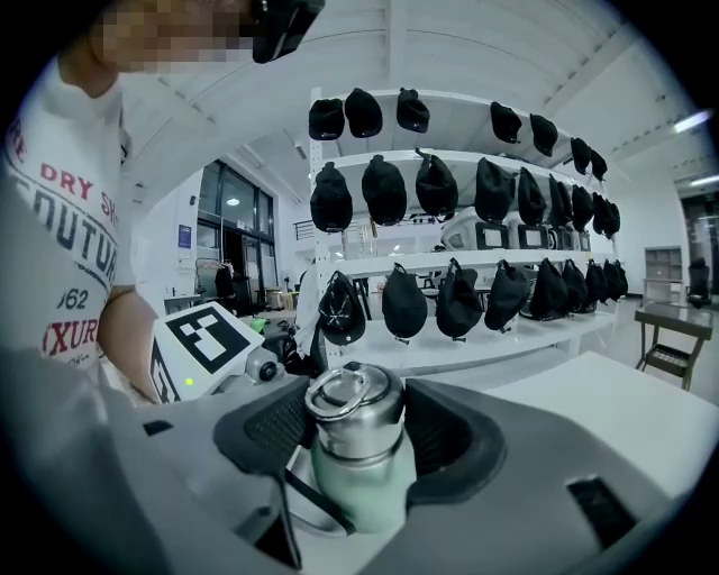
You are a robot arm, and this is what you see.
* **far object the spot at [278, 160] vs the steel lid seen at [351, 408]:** The spot at [278, 160]
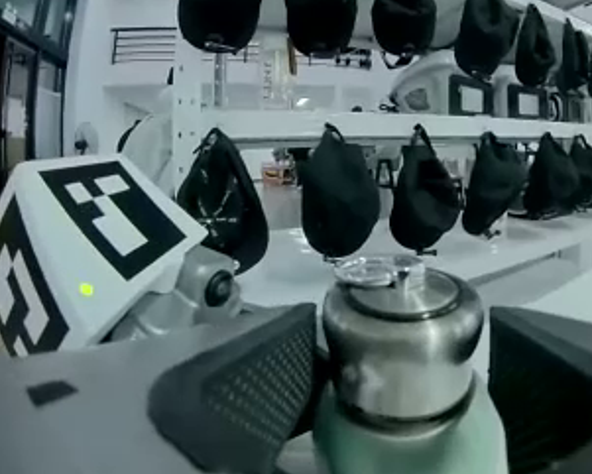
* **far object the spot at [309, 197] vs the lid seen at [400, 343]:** The spot at [309, 197]
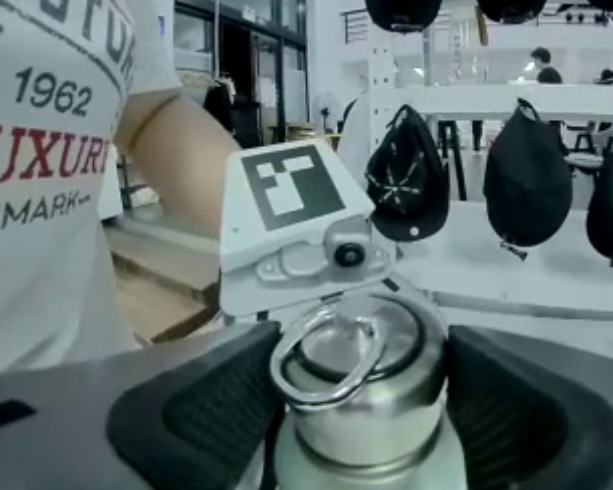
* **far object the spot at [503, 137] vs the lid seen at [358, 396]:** The spot at [503, 137]
